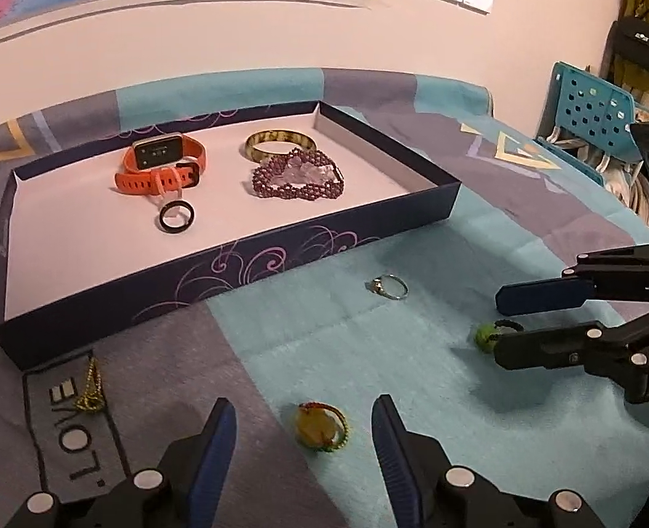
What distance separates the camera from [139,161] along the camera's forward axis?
27.4 cm

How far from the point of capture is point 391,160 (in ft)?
1.026

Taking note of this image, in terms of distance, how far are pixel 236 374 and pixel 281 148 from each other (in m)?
0.233

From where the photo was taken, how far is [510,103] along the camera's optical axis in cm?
72.0

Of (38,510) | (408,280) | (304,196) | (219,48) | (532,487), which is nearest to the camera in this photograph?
(38,510)

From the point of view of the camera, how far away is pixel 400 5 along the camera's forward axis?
1.488 feet

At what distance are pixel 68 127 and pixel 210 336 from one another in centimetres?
31.2

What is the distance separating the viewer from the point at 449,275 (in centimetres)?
22.8

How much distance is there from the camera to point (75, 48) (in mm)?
282

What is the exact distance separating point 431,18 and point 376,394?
578mm

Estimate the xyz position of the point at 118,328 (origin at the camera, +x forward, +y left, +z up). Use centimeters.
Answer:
(15.9, 9.7, -2.9)

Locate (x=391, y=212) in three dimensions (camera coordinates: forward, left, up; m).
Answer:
(0.231, -0.042, 0.032)

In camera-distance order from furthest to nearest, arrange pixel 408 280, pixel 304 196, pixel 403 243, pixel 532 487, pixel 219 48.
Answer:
pixel 219 48
pixel 304 196
pixel 403 243
pixel 408 280
pixel 532 487

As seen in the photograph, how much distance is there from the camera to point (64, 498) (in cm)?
9.6

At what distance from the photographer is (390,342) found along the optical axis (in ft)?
0.592

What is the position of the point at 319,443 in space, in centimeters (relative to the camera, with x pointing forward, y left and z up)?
(12.9, 0.1, -6.6)

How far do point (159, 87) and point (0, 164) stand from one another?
0.632 feet

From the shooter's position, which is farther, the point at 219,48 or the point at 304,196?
the point at 219,48

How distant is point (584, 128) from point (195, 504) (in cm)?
101.7

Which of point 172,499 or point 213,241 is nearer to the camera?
point 172,499

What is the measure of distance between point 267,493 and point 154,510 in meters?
0.066

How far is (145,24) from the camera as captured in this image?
31.2cm

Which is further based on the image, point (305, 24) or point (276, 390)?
point (305, 24)
